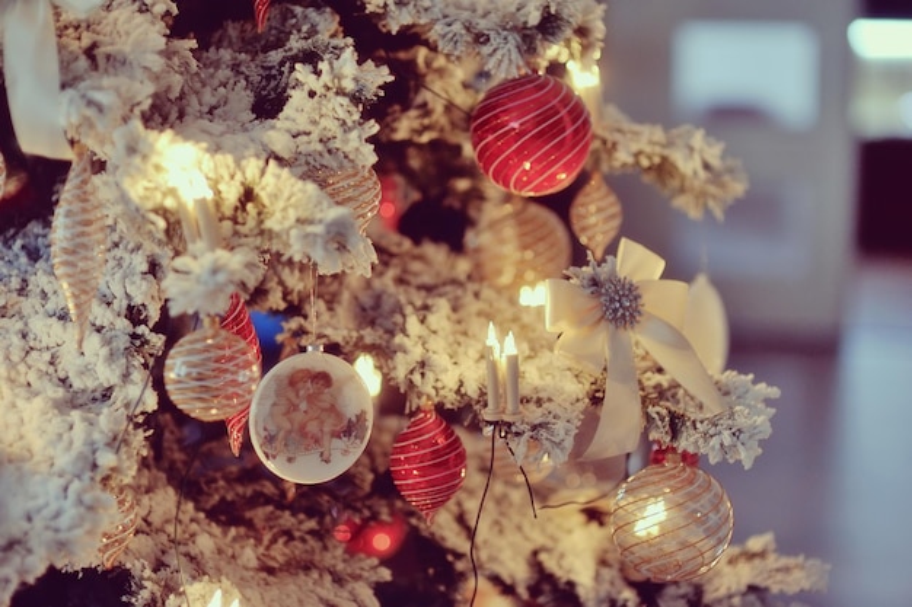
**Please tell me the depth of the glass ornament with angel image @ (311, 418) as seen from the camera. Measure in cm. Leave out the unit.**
92.0

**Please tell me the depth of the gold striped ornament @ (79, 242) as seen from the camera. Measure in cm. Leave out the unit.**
88.1

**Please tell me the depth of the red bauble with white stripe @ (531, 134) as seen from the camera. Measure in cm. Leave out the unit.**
101.5

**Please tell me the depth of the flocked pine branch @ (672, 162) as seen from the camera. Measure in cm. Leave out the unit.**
114.0

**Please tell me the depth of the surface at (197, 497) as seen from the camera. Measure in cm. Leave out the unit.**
111.1

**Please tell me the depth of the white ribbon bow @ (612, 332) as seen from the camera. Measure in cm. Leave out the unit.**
101.7

